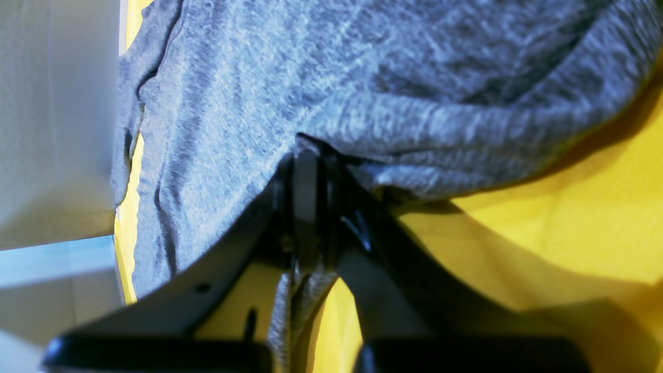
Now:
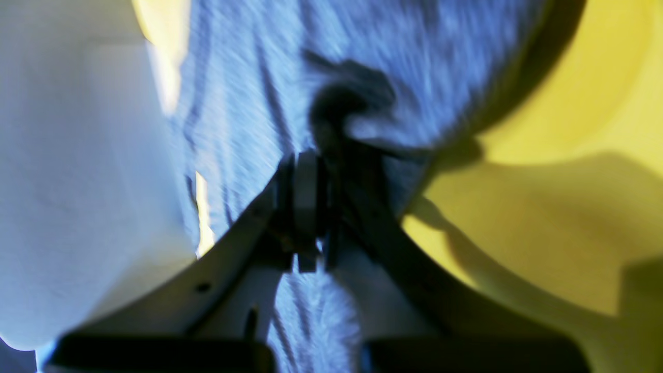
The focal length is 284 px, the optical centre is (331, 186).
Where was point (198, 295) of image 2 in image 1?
on the gripper
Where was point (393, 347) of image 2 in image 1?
on the gripper
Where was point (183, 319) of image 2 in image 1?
on the gripper
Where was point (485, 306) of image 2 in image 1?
on the gripper
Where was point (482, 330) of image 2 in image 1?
on the gripper
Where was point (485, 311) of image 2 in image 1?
on the gripper
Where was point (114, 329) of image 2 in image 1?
on the gripper
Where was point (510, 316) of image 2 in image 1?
on the gripper
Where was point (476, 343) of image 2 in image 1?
on the gripper
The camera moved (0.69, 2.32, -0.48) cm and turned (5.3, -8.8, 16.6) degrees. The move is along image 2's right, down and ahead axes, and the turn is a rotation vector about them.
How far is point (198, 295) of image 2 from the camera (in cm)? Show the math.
In image 1: it moves with the camera, so can't triangulate
Estimated depth ≈ 5.7 cm
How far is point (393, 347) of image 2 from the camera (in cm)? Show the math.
In image 1: it moves with the camera, so can't triangulate
Estimated depth ≈ 3.9 cm
